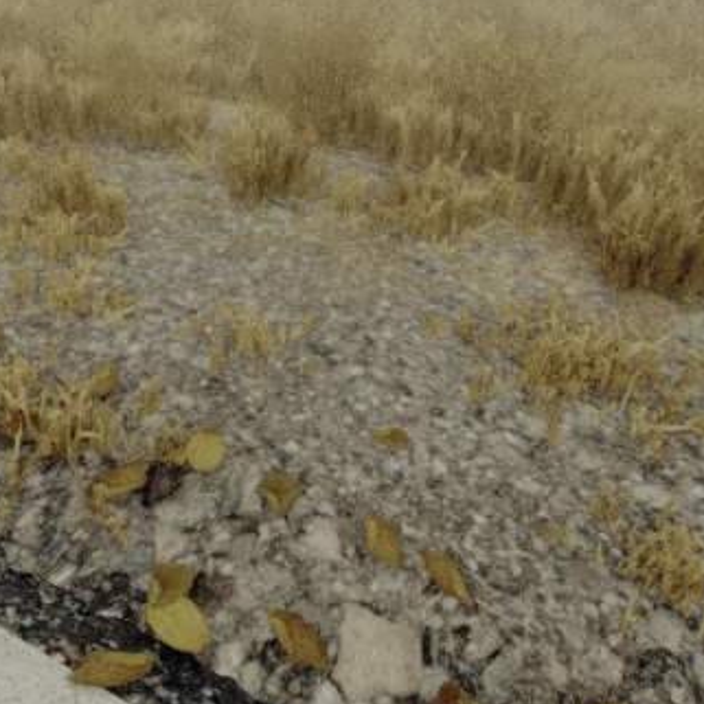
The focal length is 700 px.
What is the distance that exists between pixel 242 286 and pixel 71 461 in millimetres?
1100

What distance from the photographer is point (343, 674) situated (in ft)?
4.94

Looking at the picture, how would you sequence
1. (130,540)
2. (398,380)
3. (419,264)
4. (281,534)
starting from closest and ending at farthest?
(130,540), (281,534), (398,380), (419,264)

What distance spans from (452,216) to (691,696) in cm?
209

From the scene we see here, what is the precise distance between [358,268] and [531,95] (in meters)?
1.76

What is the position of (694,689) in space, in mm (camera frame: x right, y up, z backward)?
(684, -684, -1699)

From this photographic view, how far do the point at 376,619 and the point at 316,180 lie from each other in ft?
7.67

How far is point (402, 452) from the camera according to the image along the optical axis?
2.08 meters

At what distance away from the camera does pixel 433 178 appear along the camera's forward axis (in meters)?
3.14

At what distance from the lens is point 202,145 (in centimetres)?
355

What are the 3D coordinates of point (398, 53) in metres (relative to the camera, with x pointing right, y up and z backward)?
(0.26, 1.80, -4.13)

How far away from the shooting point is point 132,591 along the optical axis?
1520mm

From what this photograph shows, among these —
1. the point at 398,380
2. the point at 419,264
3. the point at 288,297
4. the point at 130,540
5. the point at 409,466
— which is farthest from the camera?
the point at 419,264

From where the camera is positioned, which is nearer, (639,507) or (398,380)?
(639,507)

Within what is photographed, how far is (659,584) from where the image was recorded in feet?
6.27

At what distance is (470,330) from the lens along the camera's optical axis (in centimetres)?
254

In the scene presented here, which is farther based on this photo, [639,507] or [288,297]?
[288,297]

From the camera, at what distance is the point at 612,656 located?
171 centimetres

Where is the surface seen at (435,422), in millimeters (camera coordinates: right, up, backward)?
(230, -196, -2216)

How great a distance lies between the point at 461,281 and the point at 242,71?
9.18 ft

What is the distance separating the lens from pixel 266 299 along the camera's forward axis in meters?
2.57

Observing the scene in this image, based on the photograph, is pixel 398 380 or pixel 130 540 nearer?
pixel 130 540

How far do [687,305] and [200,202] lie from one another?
2068mm
